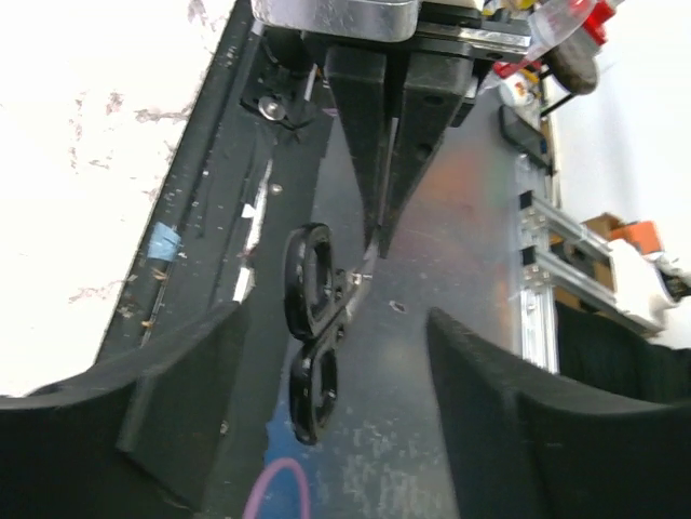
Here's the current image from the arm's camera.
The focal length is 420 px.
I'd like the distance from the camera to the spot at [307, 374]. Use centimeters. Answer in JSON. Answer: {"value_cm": 12}
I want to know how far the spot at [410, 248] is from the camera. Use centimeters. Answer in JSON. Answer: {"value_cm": 55}
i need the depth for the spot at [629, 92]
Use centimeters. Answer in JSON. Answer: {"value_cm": 206}
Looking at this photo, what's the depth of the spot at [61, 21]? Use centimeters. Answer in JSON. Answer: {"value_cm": 37}
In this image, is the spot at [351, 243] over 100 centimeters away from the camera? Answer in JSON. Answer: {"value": false}
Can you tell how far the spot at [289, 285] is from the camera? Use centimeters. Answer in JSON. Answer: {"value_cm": 12}
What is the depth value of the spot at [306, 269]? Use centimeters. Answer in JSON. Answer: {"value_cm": 12}
